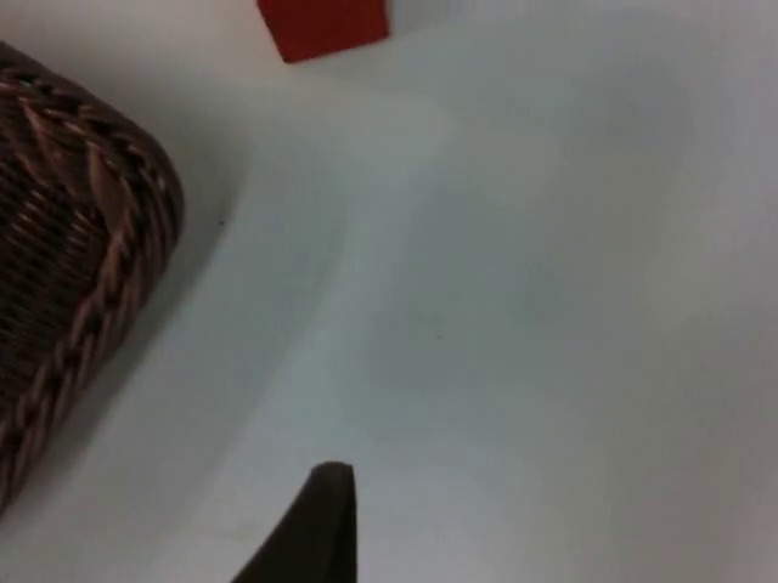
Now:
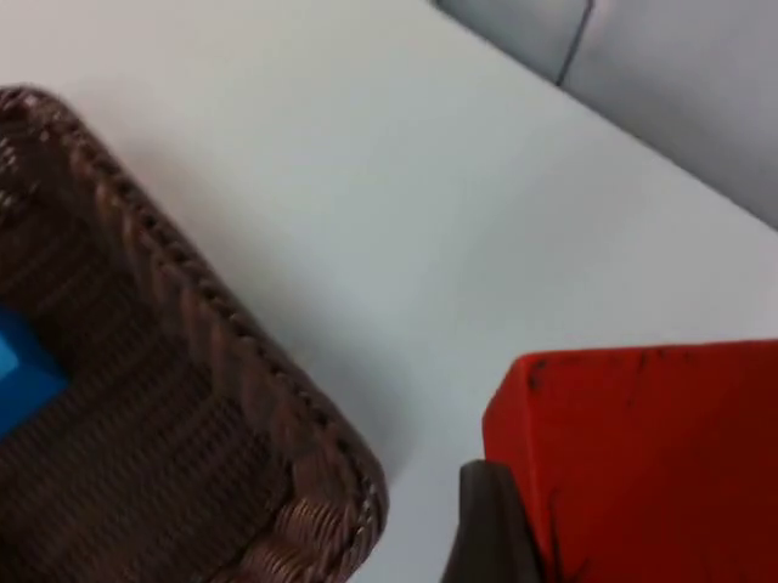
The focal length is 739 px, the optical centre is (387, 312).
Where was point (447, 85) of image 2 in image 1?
out of view
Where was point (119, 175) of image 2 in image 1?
out of view
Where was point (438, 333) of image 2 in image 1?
[254, 41]
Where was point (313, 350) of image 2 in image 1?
[111, 102]
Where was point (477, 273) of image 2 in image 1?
out of view
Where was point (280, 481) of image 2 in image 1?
[100, 250]
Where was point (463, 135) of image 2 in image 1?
out of view
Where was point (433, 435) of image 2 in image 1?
[275, 157]
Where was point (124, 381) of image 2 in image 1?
out of view
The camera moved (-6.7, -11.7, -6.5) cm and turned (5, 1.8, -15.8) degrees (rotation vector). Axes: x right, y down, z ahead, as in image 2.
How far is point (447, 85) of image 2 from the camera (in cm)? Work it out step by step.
Same point in image 1: out of view, so can't triangulate
Depth ≈ 45.0 cm
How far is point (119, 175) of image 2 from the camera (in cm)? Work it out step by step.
Same point in image 1: out of view, so can't triangulate
Depth ≈ 35.7 cm
